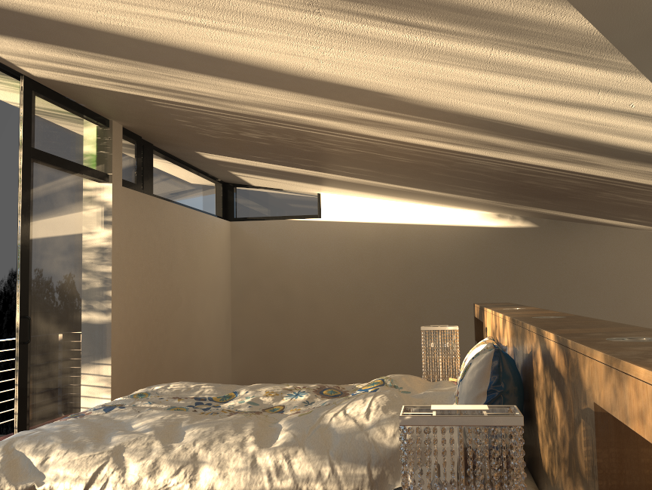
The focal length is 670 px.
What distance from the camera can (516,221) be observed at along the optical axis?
7.57m

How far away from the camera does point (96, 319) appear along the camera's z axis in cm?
498

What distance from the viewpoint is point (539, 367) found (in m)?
2.10

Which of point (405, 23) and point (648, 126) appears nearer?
point (405, 23)

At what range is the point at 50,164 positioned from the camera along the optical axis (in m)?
4.44

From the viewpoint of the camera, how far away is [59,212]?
4.54 metres

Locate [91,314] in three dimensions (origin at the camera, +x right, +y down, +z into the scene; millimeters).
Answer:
(-1704, 504, 4916)

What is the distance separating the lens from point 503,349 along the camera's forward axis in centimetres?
324

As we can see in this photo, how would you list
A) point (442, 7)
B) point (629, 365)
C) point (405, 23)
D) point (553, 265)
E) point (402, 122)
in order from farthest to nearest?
point (553, 265) > point (402, 122) > point (405, 23) > point (442, 7) > point (629, 365)

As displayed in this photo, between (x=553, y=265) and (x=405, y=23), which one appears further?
(x=553, y=265)

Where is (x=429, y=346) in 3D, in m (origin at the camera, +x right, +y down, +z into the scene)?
(0.67, 0.66, 4.32)

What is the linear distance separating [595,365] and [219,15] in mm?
2040

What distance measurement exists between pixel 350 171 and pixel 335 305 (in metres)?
2.22

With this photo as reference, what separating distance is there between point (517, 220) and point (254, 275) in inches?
124

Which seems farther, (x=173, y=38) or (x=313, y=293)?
(x=313, y=293)

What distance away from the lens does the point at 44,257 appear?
14.3ft

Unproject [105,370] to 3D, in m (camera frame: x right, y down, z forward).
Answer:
(-1.66, 0.94, 5.09)

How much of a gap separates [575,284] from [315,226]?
3058mm

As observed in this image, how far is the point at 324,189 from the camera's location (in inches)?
299

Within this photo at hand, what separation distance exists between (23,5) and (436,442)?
2633 mm

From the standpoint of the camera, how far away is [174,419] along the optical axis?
2.69m

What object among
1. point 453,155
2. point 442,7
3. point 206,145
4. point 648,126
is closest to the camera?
point 442,7

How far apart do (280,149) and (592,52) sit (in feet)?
10.8
